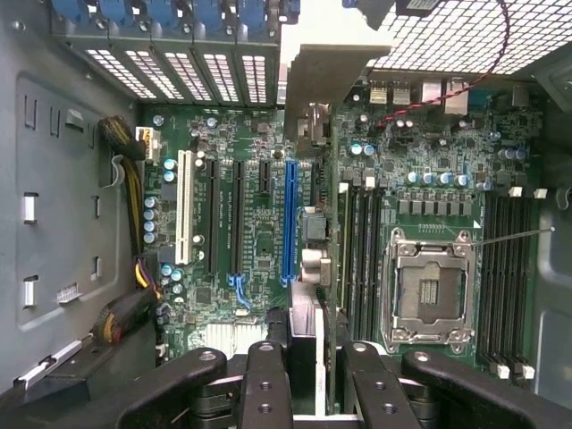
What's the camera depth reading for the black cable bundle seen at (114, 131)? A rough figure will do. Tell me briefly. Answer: About 0.21 metres from the camera.
